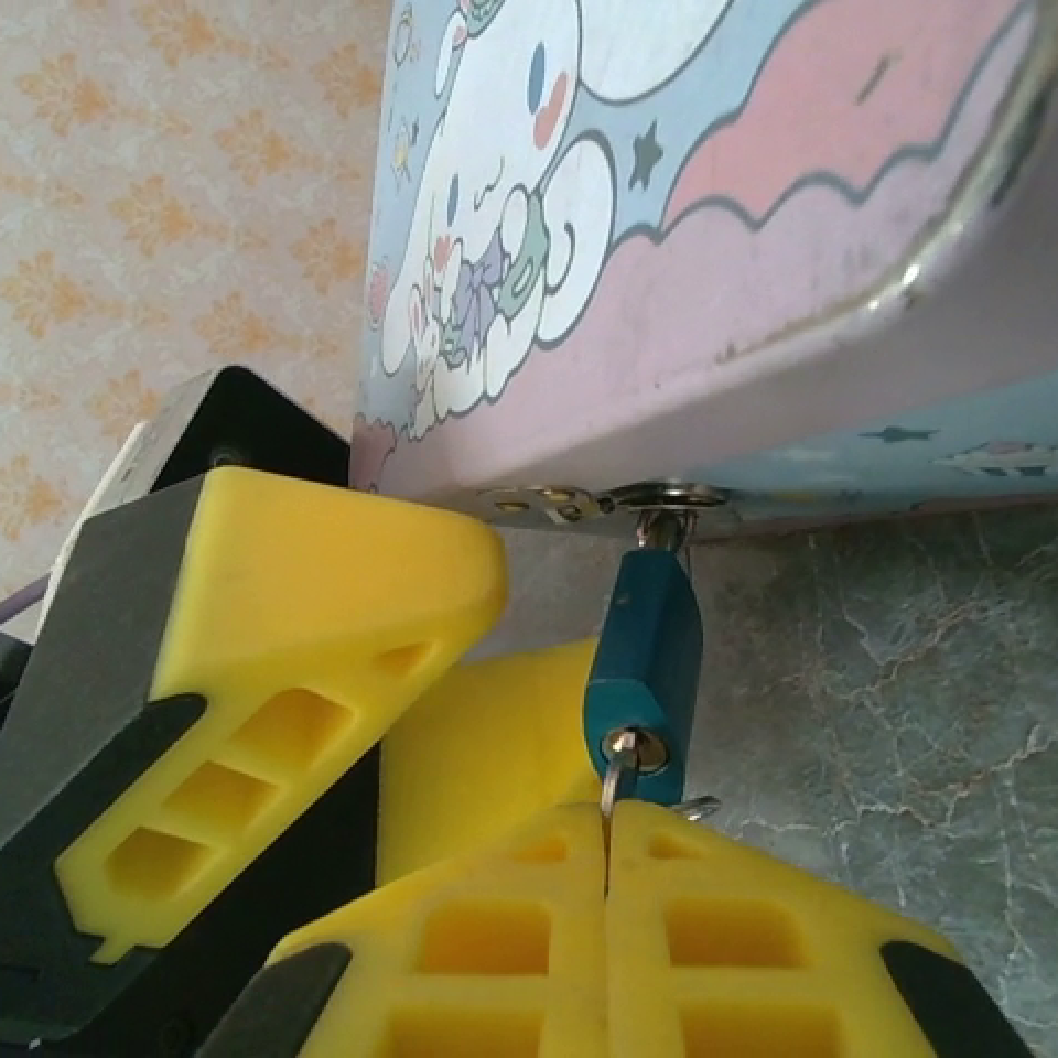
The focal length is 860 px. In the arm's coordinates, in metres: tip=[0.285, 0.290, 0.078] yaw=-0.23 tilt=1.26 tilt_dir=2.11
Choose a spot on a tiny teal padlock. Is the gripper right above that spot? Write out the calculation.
Tiny teal padlock: pixel (642, 682)
Where the gripper would land: (1013, 832)
Error right in the picture ≈ -0.001 m
Error up in the picture ≈ 0.018 m
Picture right, in the arm's axes = (cos(yaw), sin(yaw)) = (cos(-0.23), sin(-0.23)) = (0.974, -0.228)
Picture up, in the arm's axes = (-sin(yaw), cos(yaw)) = (0.228, 0.974)
Move = error right * picture right + error up * picture up = -0.001 * (0.974, -0.228) + 0.018 * (0.228, 0.974) = (0.003, 0.018) m
Goal = tip + move = (0.285, 0.290) + (0.003, 0.018) = (0.288, 0.308) m
Length of the move = sqrt(0.003^2 + 0.018^2) = 0.018 m
Lined up (within 0.02 m)? 0.018 < 0.02, so yes
